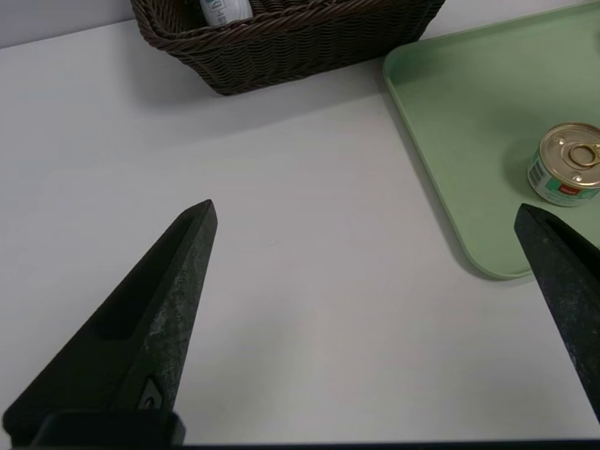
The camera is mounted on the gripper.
By what amount is point (250,65) deeper than point (490,431) (centimetres)? Digits only.

12.4

Please compute the straight-line distance between point (250,65) and point (441,32). Give it in centimetres. Digits only.

22.3

Please report the distance between the lens and point (99,294). Give it in centimetres. Digits only.

35.0

